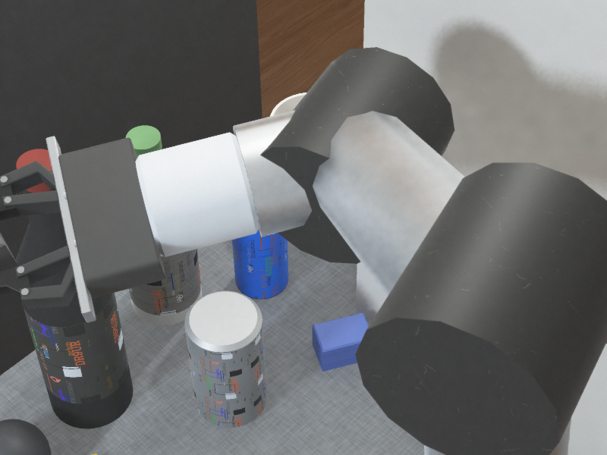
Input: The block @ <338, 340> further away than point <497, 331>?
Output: yes
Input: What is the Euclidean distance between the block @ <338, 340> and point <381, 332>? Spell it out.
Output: sixty-two centimetres
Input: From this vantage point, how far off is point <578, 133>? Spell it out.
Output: eighty-six centimetres
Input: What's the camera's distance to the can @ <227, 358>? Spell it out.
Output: one hundred five centimetres
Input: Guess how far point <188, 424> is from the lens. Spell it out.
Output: one hundred thirteen centimetres
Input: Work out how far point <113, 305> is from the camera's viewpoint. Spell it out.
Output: one hundred five centimetres
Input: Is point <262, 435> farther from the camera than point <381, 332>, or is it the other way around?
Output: point <262, 435>
